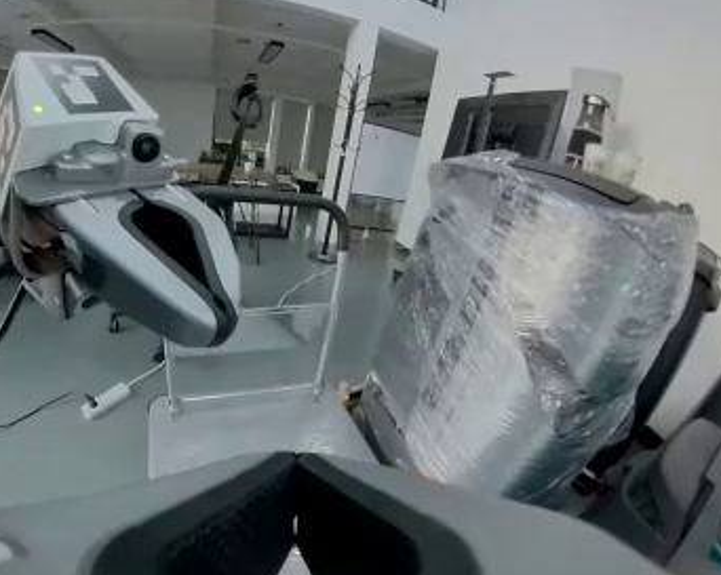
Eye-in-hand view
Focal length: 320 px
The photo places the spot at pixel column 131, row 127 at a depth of 0.14 metres.
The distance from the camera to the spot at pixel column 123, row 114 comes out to 0.15 metres.
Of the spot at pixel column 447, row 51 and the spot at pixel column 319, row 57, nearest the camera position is the spot at pixel column 447, row 51.
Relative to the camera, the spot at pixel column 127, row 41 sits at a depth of 2.63 metres.
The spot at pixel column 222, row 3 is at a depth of 2.24 metres.
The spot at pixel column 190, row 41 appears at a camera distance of 2.89 metres.
